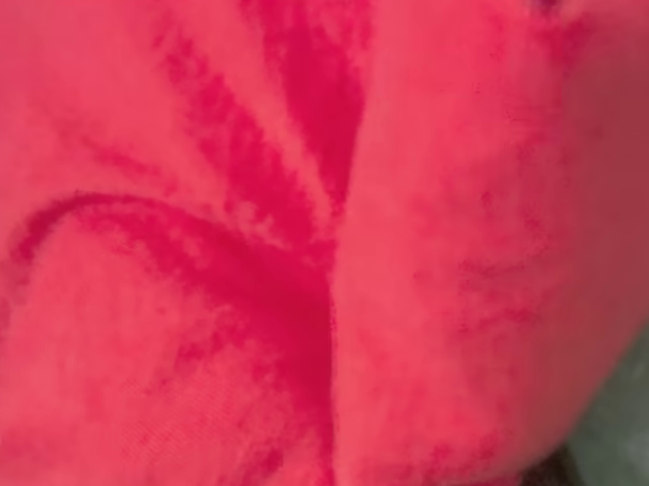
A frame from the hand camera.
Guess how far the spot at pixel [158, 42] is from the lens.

12.9 cm

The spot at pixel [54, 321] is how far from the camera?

14.1 cm

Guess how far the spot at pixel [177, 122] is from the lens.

12.7 cm

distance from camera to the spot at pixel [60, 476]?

13.5 cm

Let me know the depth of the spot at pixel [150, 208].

13.1 cm

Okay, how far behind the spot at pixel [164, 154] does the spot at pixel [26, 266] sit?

2.1 cm

